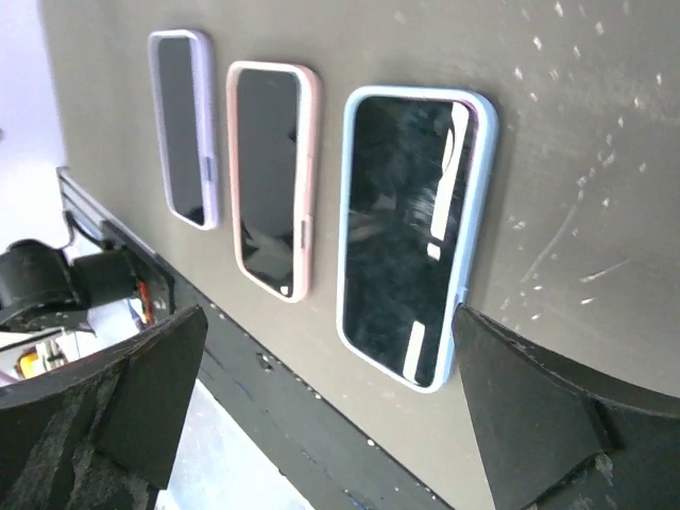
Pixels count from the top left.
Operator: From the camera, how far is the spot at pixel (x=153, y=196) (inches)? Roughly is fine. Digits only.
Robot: 17
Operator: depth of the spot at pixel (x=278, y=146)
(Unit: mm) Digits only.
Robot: 253
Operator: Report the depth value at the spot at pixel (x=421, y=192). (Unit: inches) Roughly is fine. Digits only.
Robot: 8
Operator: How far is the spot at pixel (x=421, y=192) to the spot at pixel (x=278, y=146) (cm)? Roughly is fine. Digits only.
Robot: 10
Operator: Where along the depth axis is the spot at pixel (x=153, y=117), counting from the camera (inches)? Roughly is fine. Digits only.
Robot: 15
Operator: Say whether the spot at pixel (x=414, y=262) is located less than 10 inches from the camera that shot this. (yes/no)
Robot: Yes
